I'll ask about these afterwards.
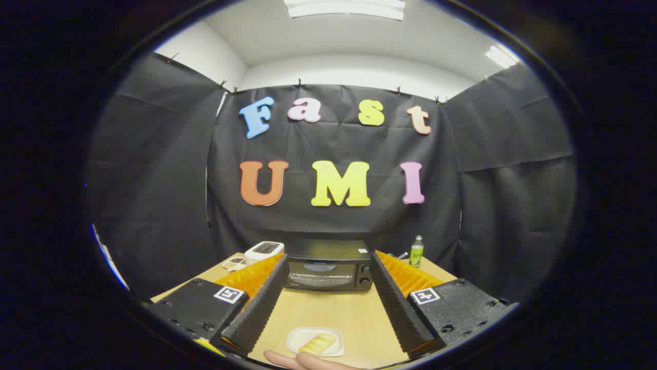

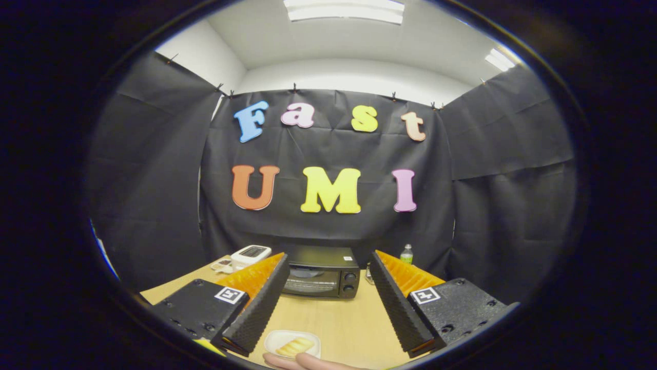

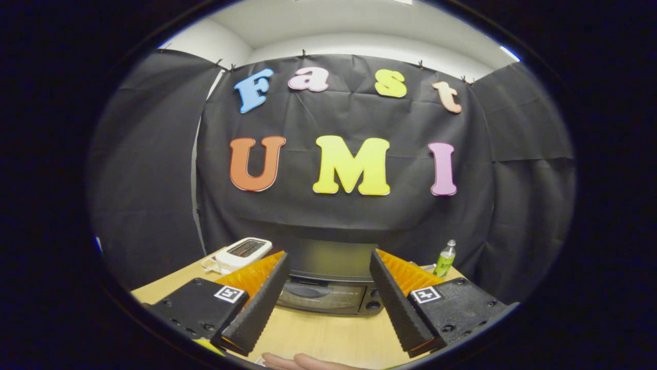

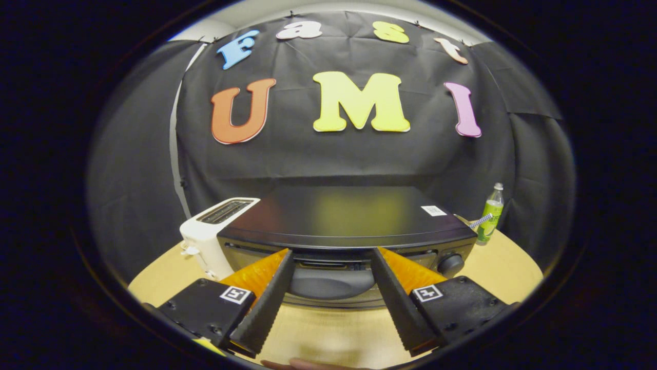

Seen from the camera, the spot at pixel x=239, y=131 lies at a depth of 52.6cm.
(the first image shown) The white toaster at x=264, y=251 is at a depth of 59.6cm.
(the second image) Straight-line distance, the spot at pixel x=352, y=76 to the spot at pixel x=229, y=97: 112.5cm.
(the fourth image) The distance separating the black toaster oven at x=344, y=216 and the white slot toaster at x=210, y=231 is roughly 21.8cm.
